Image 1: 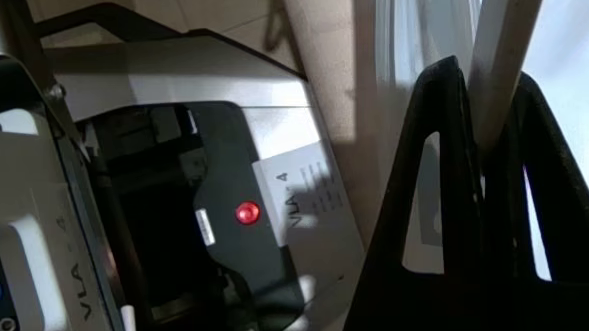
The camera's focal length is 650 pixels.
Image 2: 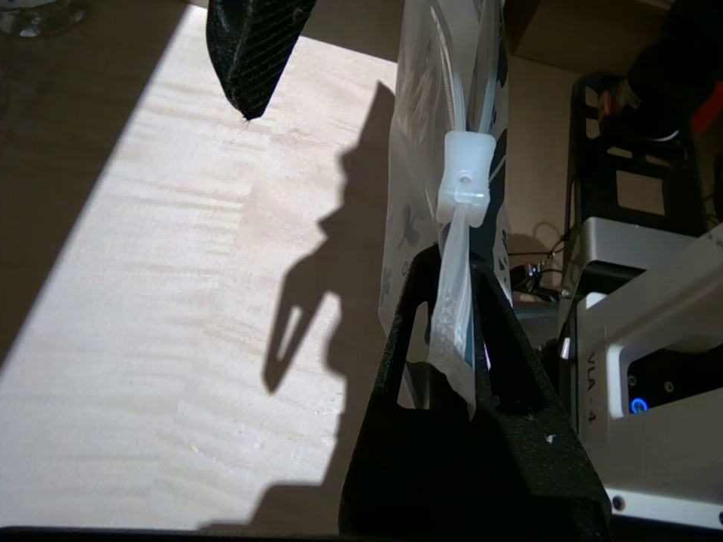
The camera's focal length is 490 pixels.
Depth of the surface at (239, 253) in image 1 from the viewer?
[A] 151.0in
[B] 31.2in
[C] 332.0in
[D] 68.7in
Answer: B
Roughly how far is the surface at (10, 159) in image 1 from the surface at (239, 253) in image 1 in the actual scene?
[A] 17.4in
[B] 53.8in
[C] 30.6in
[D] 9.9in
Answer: A
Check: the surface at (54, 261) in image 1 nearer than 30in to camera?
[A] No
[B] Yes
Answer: B
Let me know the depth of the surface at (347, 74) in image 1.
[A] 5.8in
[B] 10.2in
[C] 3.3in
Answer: B
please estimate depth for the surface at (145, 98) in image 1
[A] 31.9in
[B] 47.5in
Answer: A
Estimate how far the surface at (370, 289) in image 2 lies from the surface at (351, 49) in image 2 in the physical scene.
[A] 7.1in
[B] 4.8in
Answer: A
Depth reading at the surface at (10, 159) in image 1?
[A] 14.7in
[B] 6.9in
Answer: A
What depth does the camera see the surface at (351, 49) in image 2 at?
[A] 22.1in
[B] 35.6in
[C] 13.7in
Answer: C
